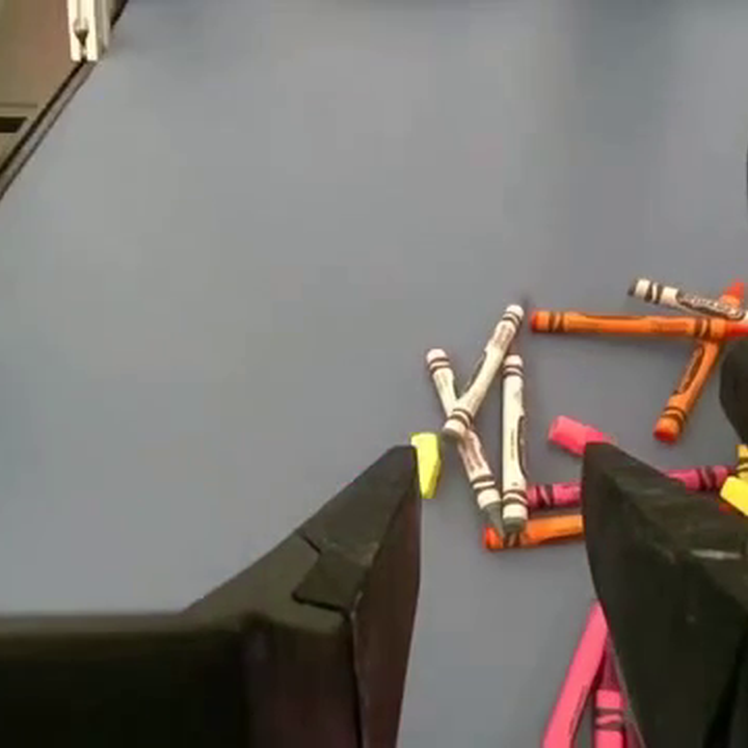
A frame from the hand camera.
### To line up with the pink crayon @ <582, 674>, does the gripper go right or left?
right

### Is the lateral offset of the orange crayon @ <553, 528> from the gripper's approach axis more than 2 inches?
Yes.

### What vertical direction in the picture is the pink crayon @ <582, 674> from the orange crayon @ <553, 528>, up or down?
down

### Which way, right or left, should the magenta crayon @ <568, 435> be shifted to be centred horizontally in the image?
left

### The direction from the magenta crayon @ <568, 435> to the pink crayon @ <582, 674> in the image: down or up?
down

